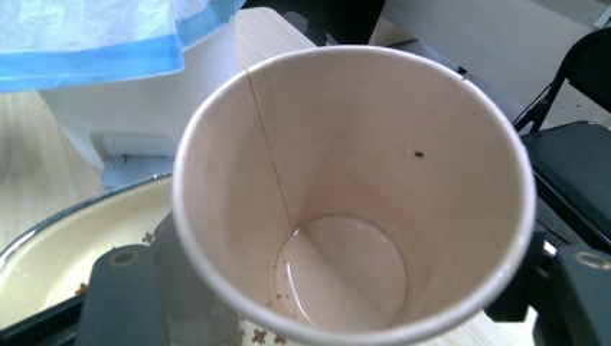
Query: Along the viewing direction, how far away is the cup at (352, 195), in centimetres?
Result: 15.8 centimeters
Query: Give me the depth of point (332, 133). (in centimetres)
Result: 12.1 centimeters
Query: For the log: distance between the cup at (352, 195) and point (568, 100), in centimetres?
Result: 140.9 centimeters
Query: Range to point (265, 160), in centimetres?
Result: 11.4 centimeters
